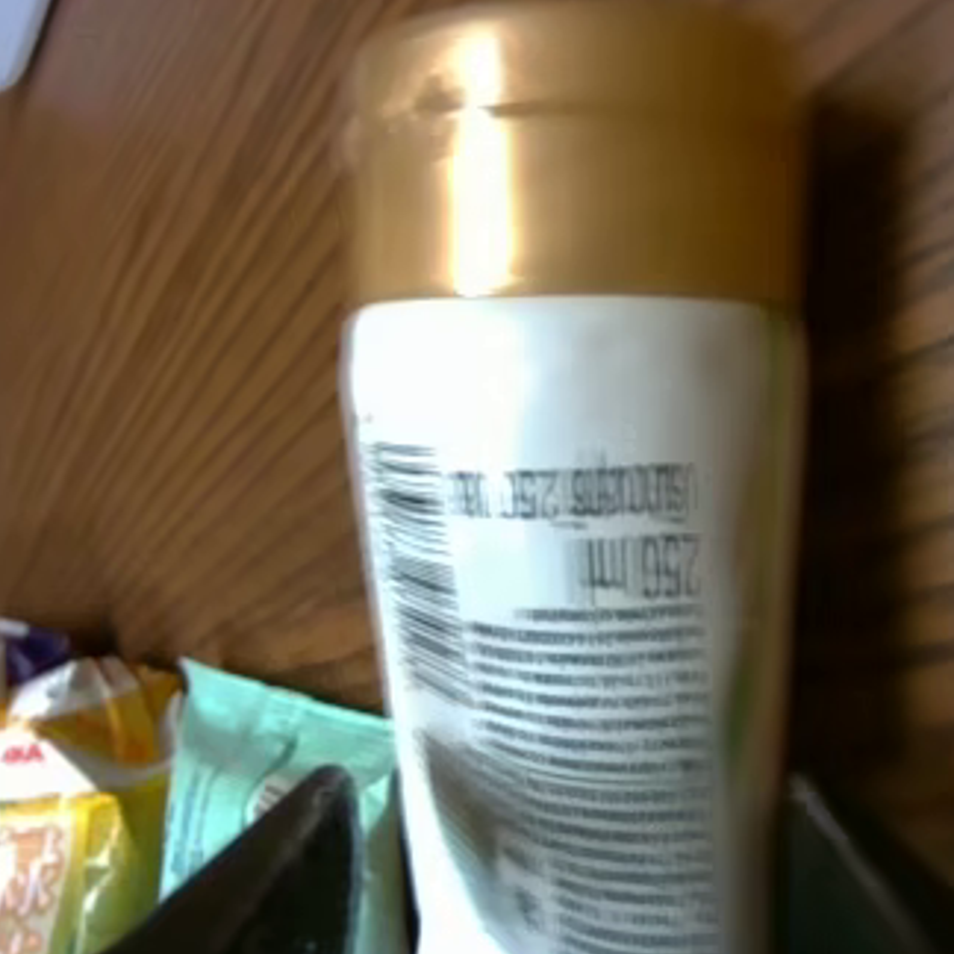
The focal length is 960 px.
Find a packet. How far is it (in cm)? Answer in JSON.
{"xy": [260, 734], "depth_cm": 19.5}
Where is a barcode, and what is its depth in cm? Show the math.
Pixel: (404, 475)
Edge pixels: (400, 445), (432, 690)
Size in the image = sqrt((432 - 400)^2 + (690 - 445)^2) = 247 px
True size ≈ 2.4 cm
Distance from the camera = focal length * true size / size in the image = 960 * 2.4 / 247 = 9.3 cm
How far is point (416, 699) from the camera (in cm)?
9.6
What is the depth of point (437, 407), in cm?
8.5
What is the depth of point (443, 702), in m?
0.092
